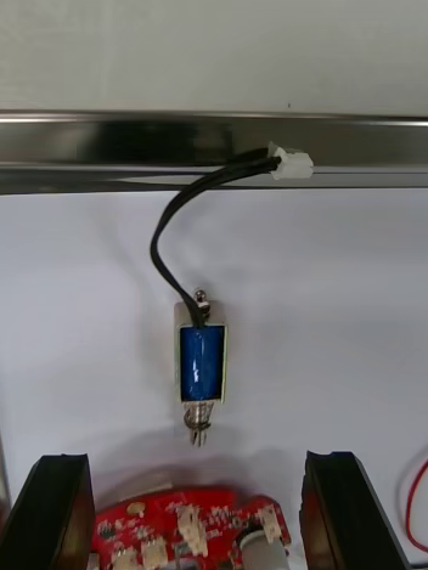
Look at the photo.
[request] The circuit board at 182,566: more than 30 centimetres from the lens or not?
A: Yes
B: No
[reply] B: No
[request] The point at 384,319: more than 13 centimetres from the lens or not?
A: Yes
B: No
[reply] A: Yes
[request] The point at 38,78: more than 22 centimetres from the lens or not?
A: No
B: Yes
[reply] A: No
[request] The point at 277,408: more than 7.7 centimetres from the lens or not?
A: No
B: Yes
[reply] B: Yes
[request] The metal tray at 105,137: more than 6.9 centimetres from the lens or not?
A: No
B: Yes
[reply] B: Yes
